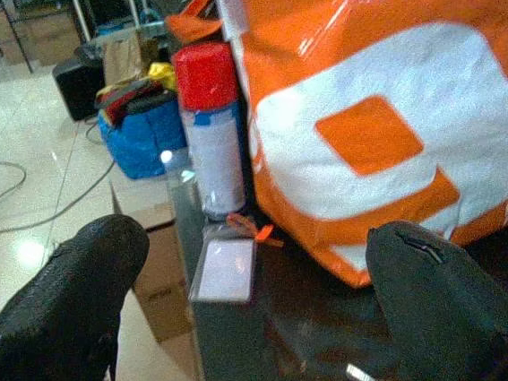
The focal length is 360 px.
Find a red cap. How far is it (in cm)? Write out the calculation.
Location: (204, 66)
Opposite edges: (177, 81), (234, 72)
Size in pixels = √((234 − 177)² + (81 − 72)²) = 58 px
Real size ≈ 5.9 cm
Distance = focal length × real size / size in pixels = 360 × 5.9 / 58 = 36.6 cm
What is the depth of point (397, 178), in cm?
28.5
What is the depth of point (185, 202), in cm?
51.4
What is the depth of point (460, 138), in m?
0.272
